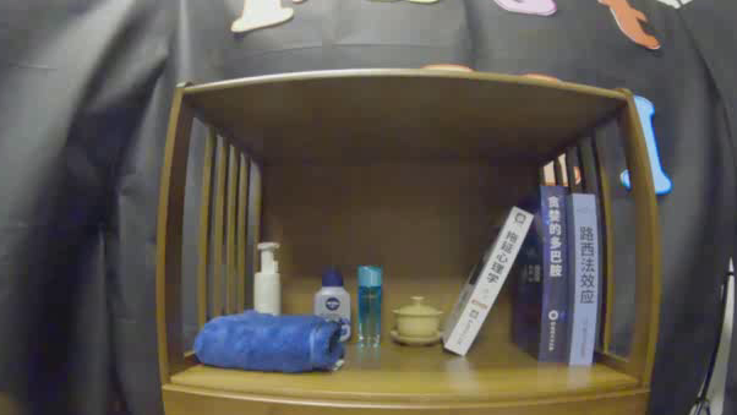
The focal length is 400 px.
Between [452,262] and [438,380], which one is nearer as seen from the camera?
[438,380]

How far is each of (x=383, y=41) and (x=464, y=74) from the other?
0.582 metres

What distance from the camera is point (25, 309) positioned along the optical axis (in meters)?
0.471

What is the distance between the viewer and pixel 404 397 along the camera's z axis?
342mm

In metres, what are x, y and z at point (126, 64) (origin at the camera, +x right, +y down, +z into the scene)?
(-0.547, -0.426, 0.767)

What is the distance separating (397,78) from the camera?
0.435m

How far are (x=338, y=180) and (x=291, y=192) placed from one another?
0.305 ft

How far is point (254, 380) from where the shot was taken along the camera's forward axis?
37.9 cm

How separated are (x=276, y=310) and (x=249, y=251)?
0.402 feet

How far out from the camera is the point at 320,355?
412 mm

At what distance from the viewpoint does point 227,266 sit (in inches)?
21.92

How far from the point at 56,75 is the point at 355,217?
2.272ft

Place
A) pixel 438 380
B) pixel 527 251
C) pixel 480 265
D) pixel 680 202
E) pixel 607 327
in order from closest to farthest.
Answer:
pixel 438 380 < pixel 607 327 < pixel 527 251 < pixel 480 265 < pixel 680 202

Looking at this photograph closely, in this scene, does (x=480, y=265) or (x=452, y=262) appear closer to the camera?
(x=480, y=265)

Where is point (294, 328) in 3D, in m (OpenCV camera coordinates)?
(-0.085, 0.157, 0.433)

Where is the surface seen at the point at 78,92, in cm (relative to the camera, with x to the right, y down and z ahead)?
(-55.8, -30.6, 61.9)

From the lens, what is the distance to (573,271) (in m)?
0.466

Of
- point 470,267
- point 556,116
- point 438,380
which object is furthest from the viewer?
point 470,267

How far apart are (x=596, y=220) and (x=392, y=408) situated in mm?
377

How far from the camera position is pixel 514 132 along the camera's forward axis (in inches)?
22.98

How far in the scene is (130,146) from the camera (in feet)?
2.610

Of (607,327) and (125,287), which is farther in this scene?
(125,287)

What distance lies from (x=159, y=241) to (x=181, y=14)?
0.942m
